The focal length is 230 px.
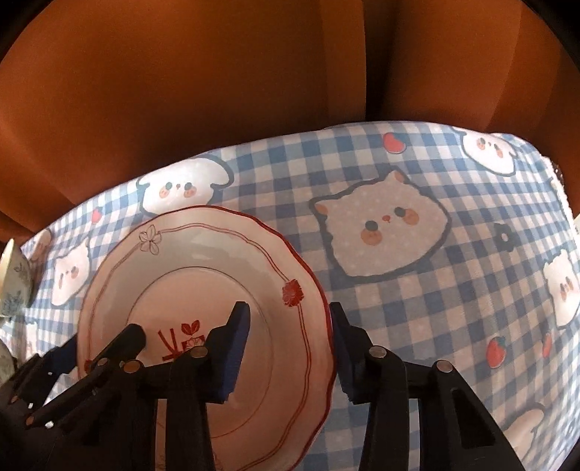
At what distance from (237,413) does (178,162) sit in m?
0.222

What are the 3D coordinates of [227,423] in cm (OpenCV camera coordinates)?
(-3.5, 10.4, 9.2)

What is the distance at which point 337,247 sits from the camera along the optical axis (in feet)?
0.490

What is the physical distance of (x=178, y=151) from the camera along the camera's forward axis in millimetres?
208

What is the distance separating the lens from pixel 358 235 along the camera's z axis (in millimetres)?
152

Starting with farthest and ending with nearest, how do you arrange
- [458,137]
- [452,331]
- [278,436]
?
1. [458,137]
2. [452,331]
3. [278,436]

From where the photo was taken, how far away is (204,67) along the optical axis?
0.136 m

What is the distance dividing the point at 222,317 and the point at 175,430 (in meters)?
0.086

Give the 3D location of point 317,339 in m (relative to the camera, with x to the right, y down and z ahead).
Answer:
(0.012, 0.045, 0.092)

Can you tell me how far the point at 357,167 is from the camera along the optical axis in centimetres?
18.0

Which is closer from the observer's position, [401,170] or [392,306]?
[392,306]

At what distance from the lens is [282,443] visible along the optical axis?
69 mm

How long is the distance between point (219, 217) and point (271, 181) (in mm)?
71

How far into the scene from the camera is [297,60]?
140 millimetres

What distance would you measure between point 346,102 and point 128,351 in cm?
24.9

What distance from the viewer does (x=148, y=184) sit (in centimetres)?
20.2

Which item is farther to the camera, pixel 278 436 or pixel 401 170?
pixel 401 170

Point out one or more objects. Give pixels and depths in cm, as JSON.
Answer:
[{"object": "blue-and-white tablecloth", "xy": [419, 315], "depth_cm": 11.9}]
